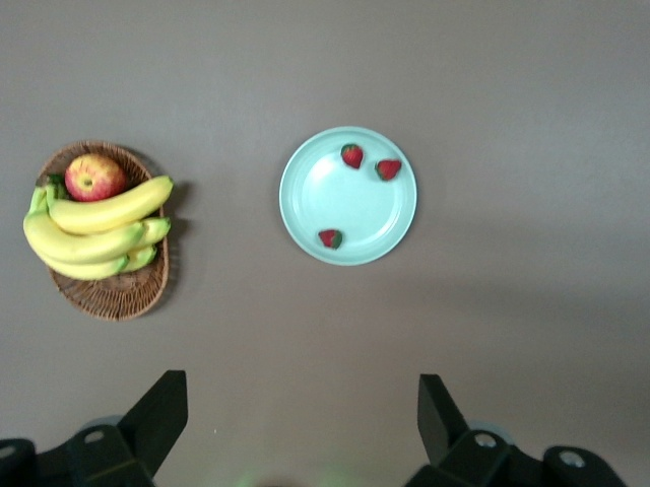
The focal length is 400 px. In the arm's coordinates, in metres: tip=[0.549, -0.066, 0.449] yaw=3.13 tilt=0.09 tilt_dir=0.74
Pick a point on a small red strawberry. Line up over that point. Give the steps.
Small red strawberry: pixel (332, 237)
Spot straight below the gripper: (341, 244)
Error right in the image ≈ -0.013 m
Error up in the image ≈ 0.012 m
Image right, in the arm's axes = (cos(yaw), sin(yaw)) = (cos(3.13), sin(3.13)) = (-1.000, 0.012)
Image up, in the arm's axes = (-sin(yaw), cos(yaw)) = (-0.012, -1.000)
Move = error right × image right + error up × image up = -0.013 × (-1.000, 0.012) + 0.012 × (-0.012, -1.000) = (0.013, -0.012) m
Goal = tip + move = (0.549, -0.066) + (0.013, -0.012) = (0.562, -0.078) m
Distance to move = √(0.013² + (-0.012)²) = 0.018 m
Lined up before the move (within 0.02 m)? 0.018 < 0.02, so yes
